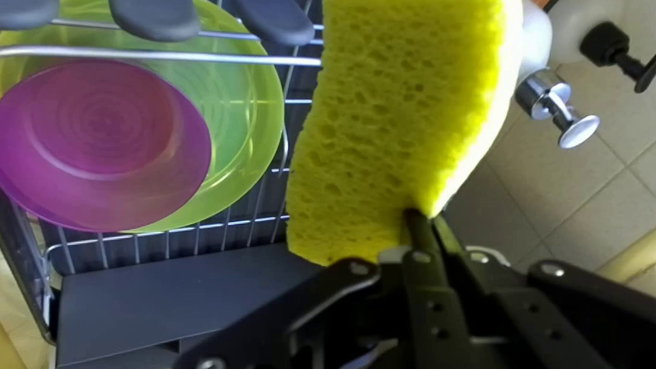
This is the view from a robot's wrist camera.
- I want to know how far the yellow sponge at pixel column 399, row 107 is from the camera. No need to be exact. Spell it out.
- Six inches.
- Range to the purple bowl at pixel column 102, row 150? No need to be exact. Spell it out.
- Twelve inches.
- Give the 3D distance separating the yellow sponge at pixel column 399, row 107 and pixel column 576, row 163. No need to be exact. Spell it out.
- Twelve inches.
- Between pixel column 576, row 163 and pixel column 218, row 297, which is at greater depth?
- Pixel column 218, row 297.
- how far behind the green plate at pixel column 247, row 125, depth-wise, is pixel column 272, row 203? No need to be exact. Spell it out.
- Five inches.
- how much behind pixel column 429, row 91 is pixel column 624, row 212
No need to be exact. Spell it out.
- Nine inches.
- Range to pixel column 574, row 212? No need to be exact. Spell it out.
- Sixteen inches.
